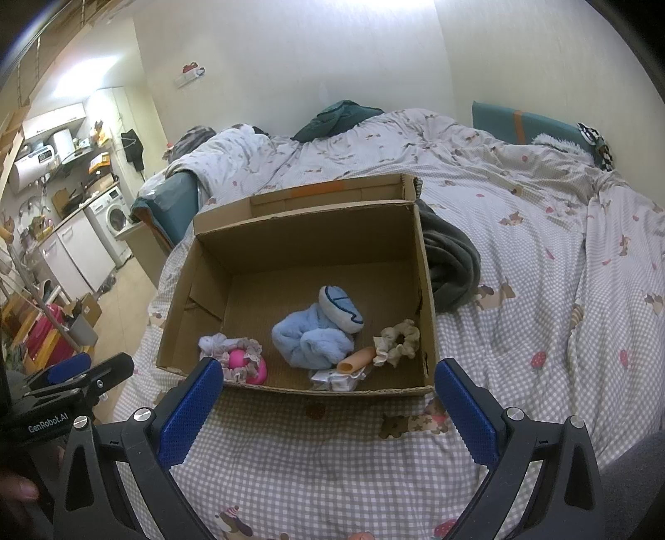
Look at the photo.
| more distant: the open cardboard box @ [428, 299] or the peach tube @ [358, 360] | the peach tube |
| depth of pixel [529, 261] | 12 inches |
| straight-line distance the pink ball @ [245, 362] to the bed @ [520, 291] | 14 inches |
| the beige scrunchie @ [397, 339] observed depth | 10 inches |
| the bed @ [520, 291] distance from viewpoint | 11 inches |
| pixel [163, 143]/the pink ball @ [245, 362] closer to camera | the pink ball @ [245, 362] |
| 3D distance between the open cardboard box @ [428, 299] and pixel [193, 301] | 11 inches |
